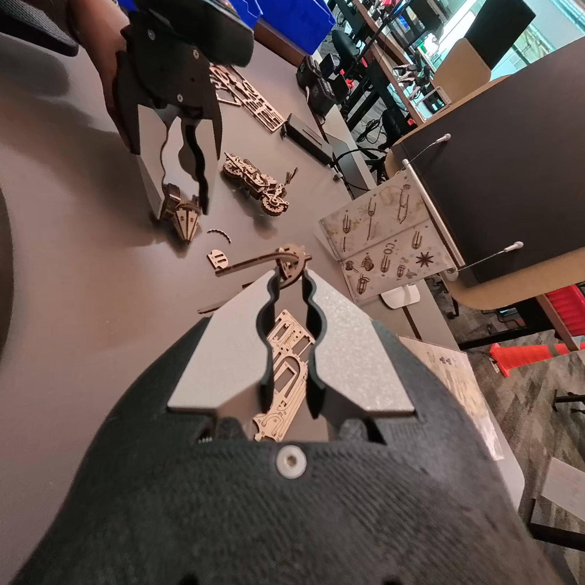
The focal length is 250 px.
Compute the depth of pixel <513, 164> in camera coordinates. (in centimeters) 37.3 cm.
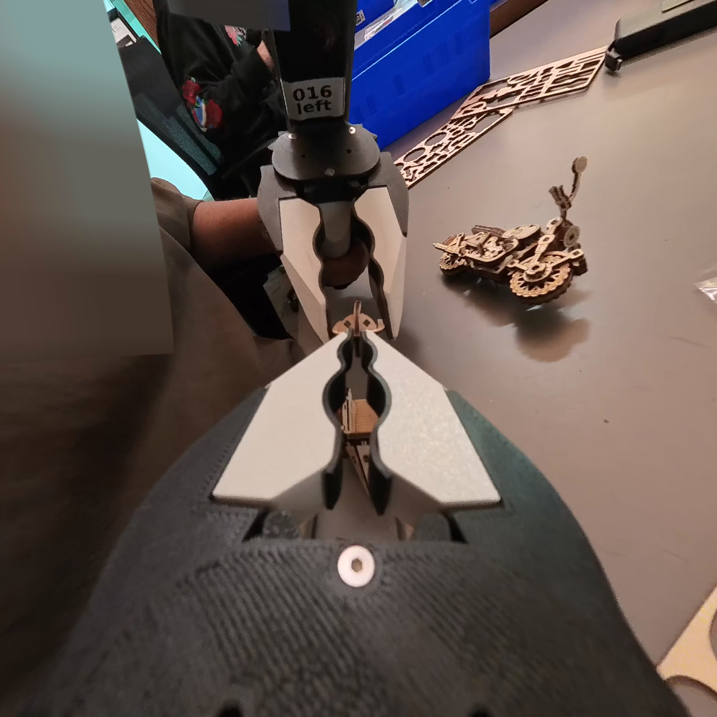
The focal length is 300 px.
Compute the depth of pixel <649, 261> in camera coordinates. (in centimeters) 20.0 cm.
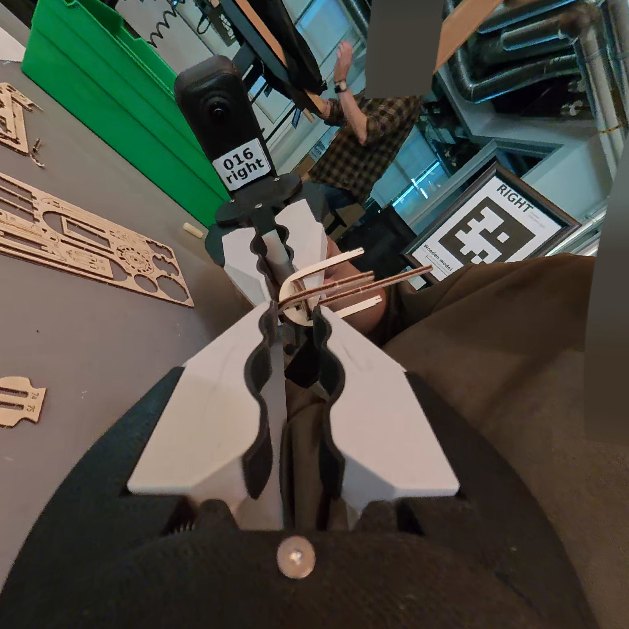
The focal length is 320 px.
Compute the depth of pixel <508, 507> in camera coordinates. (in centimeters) 6.0 cm.
